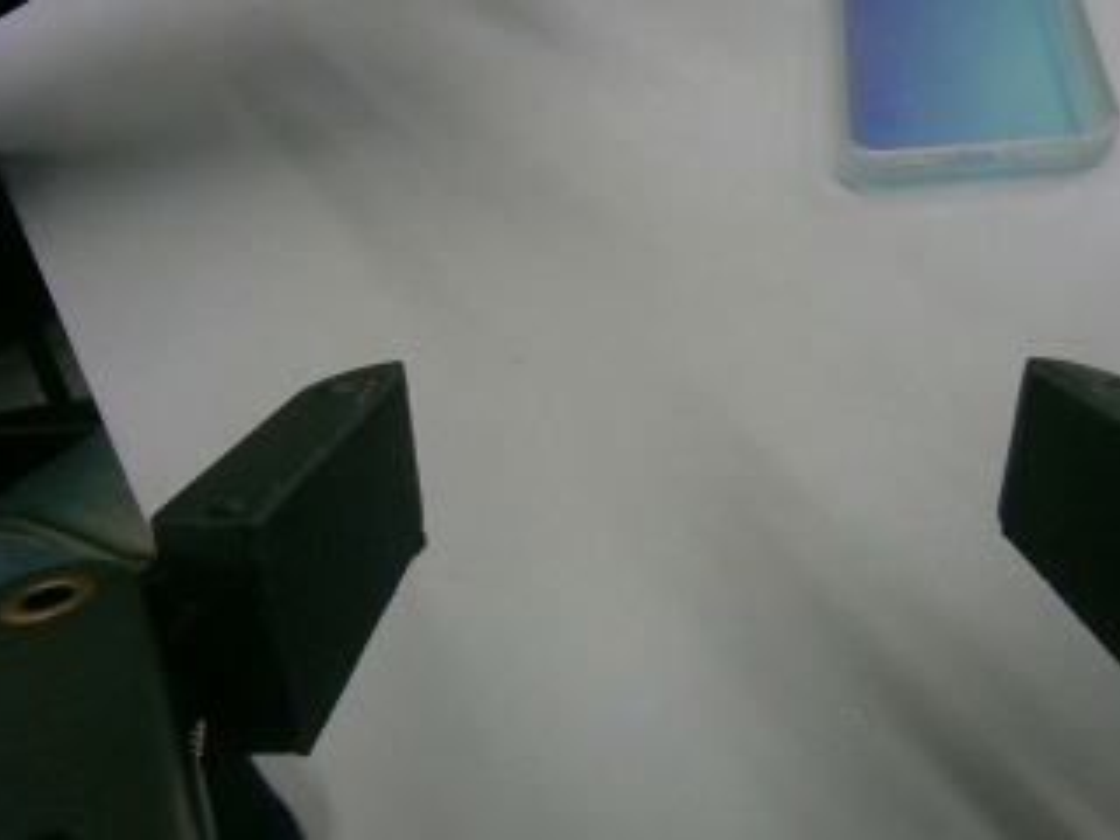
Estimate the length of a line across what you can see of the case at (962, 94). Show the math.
Real size ≈ 7.6 cm
Endpoints: (841, 94), (1111, 94)
Size in pixels = 1111 - 841 = 270 px
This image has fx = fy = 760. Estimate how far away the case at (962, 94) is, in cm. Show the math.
Depth = focal length × real size / size in pixels = 760 × 7.6 / 270 = 21.4 cm
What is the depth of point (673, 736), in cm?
14.7
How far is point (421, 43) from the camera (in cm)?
31.4
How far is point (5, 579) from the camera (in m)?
0.234
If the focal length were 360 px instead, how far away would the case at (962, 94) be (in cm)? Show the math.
Depth = focal length × real size / size in pixels = 360 × 7.6 / 270 = 10.1 cm
